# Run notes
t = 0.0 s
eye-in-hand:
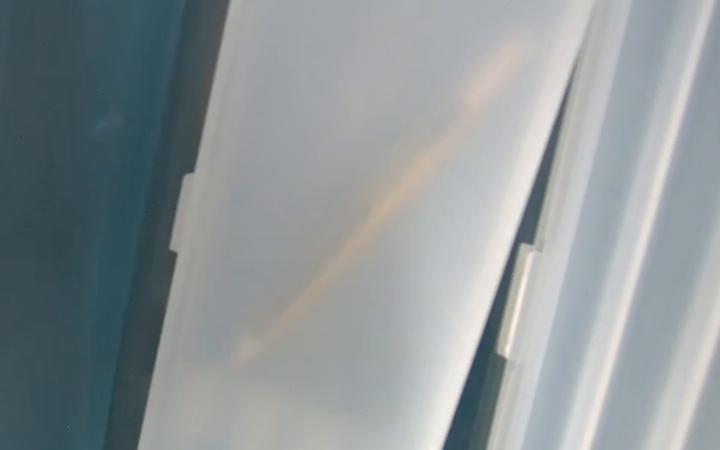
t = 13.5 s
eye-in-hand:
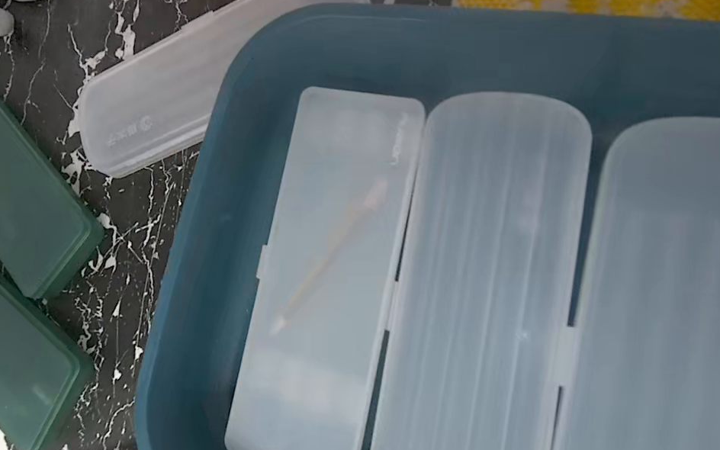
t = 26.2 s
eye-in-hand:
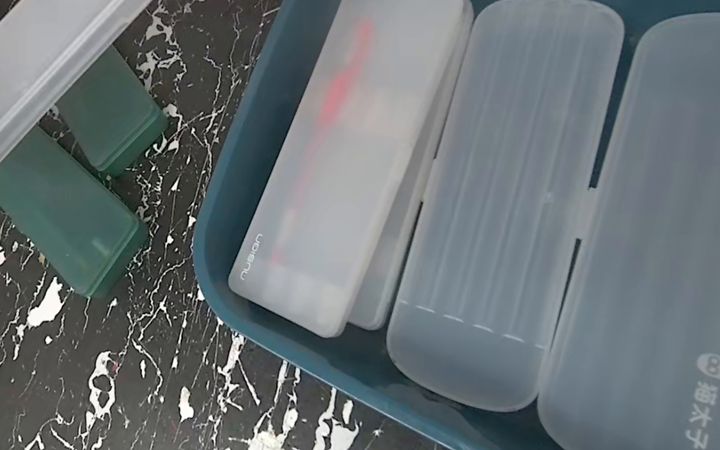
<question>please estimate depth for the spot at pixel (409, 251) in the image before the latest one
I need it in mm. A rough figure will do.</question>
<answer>About 283 millimetres.</answer>
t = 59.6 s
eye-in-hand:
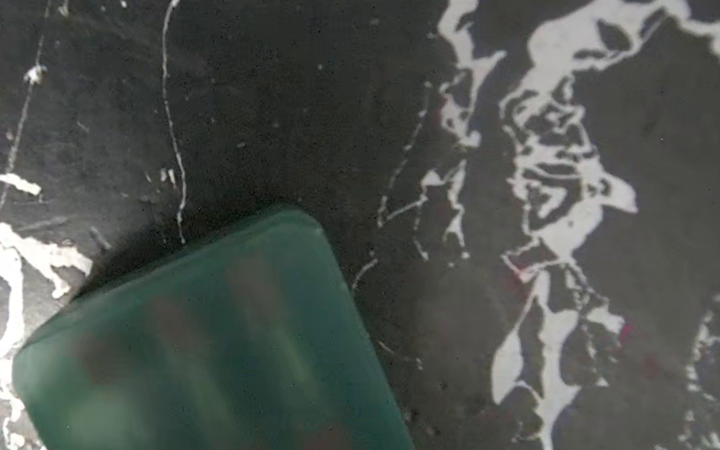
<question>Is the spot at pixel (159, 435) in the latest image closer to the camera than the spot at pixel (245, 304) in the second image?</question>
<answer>Yes.</answer>
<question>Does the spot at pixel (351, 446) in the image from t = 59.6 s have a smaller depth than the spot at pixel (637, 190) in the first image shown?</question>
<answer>Yes.</answer>
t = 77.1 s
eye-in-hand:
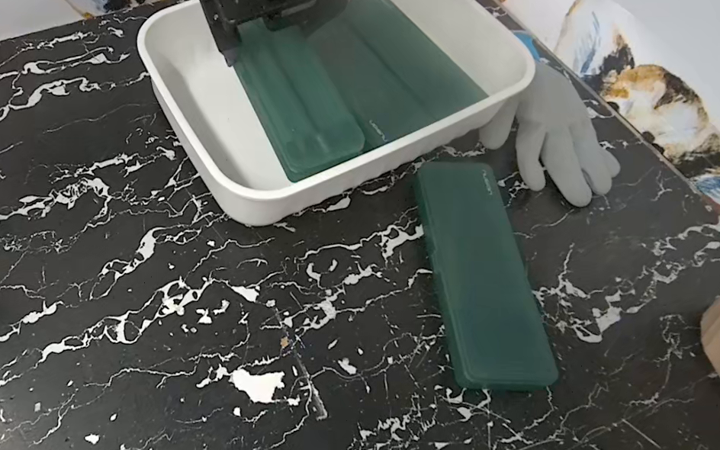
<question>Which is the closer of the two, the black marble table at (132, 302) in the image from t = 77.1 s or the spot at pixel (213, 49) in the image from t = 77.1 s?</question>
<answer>The black marble table at (132, 302) in the image from t = 77.1 s.</answer>
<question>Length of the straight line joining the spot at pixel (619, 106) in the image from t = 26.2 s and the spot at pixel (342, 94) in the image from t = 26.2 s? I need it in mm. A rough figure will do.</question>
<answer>About 143 millimetres.</answer>
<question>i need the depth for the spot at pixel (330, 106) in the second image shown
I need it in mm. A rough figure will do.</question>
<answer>About 280 millimetres.</answer>
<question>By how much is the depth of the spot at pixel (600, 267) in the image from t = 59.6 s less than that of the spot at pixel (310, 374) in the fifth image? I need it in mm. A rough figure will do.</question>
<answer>286 millimetres.</answer>
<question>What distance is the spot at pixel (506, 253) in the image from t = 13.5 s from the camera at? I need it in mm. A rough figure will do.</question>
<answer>About 279 millimetres.</answer>
